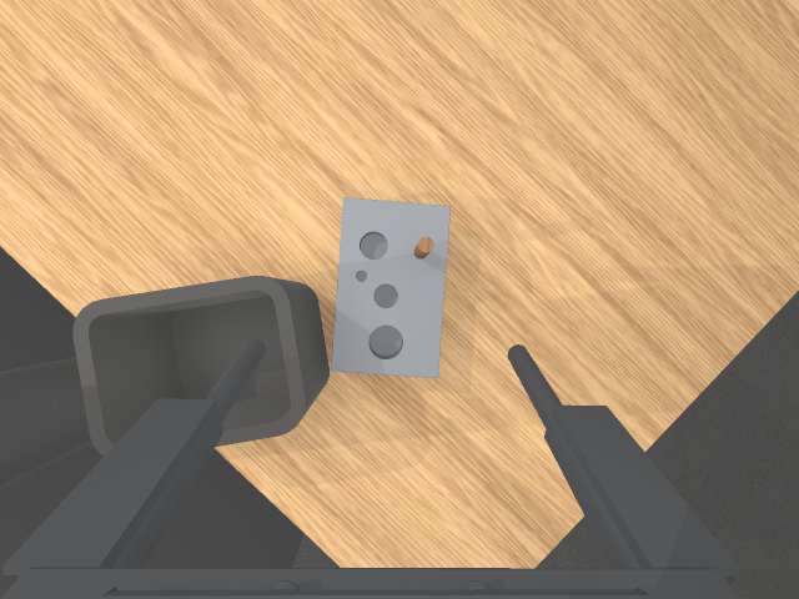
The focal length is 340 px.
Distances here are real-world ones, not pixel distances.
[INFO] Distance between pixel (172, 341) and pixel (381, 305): 5.9 inches
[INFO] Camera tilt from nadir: 2 degrees
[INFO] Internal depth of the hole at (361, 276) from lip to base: 0.2 inches
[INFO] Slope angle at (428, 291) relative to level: 0 degrees
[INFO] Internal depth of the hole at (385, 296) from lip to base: 0.5 inches
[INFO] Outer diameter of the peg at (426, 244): 0.4 inches
